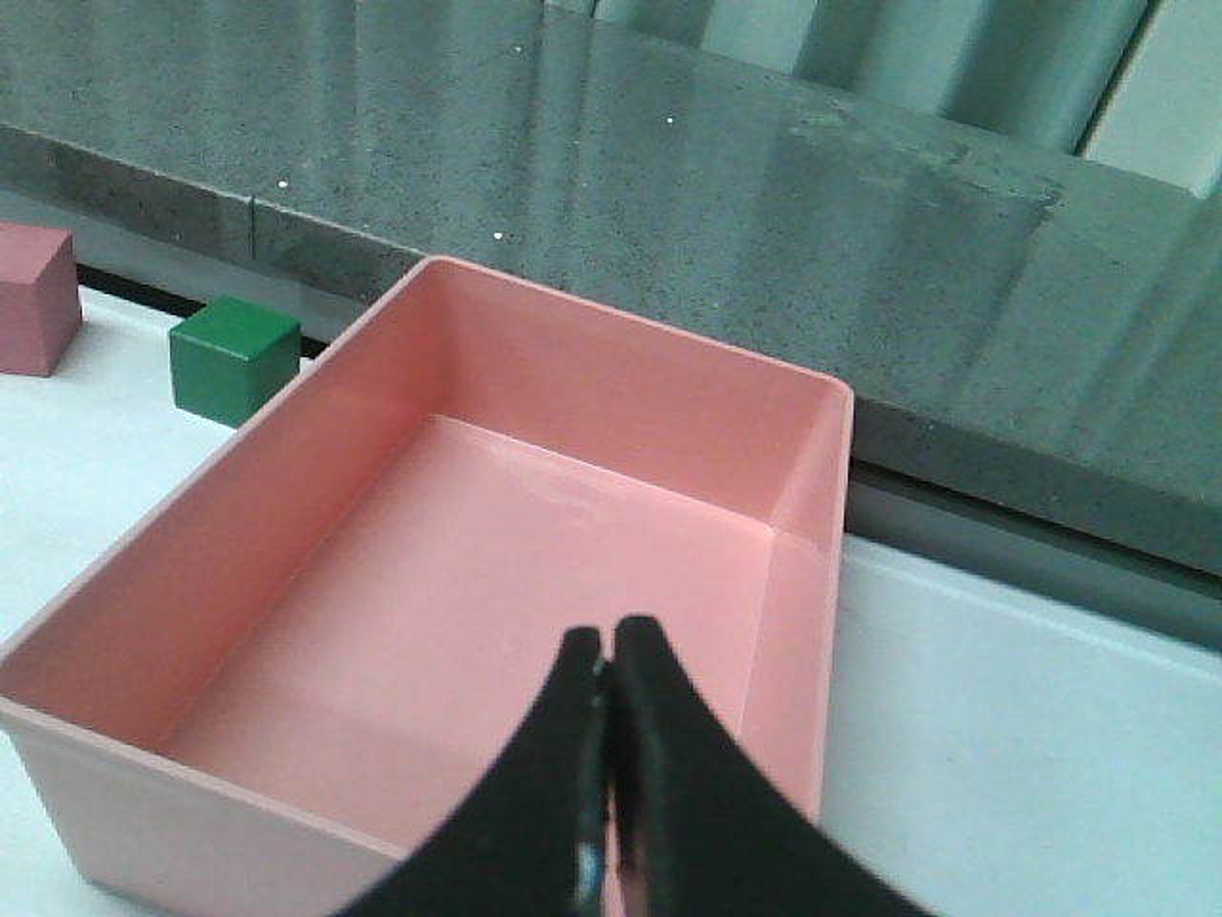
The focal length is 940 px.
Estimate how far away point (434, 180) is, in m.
0.606
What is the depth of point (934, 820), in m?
0.412
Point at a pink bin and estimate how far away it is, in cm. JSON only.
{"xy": [252, 707], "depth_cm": 38.0}
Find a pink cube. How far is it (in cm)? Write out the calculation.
Pixel: (41, 297)
Edge pixels: (41, 228), (41, 375)
Span in the image = 375 - 228 = 147 px
Physical span ~ 8.0 cm
Depth = focal length * physical span / span in the image = 940 * 8.0 / 147 = 51.2 cm
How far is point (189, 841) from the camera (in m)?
0.276
